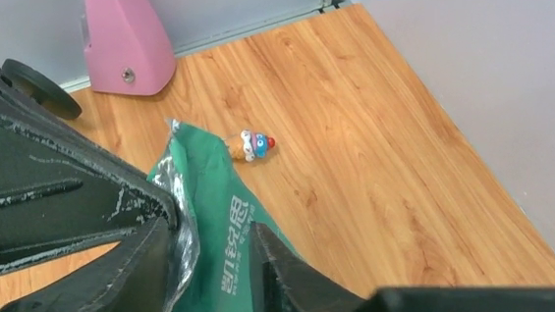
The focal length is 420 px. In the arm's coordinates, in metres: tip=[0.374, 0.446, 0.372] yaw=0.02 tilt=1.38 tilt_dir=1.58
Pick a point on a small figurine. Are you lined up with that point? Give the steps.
Small figurine: pixel (249, 146)
Going straight down, the gripper lands at: (207, 235)
Gap right in the image ~ 0.046 m
Gap up in the image ~ 0.238 m
Image right, in the arm's axes = (cos(yaw), sin(yaw)) = (cos(0.02), sin(0.02)) = (1.000, 0.020)
Image up, in the arm's axes = (-sin(yaw), cos(yaw)) = (-0.020, 1.000)
Move = gap right * image right + gap up * image up = 0.046 * (1.000, 0.020) + 0.238 * (-0.020, 1.000) = (0.041, 0.239) m
New position = tip + move = (0.374, 0.446) + (0.041, 0.239) = (0.415, 0.685) m
Distance to move = sqrt(0.041**2 + 0.239**2) = 0.242 m
Lined up (within 0.02 m)? 0.242 >= 0.02, so no
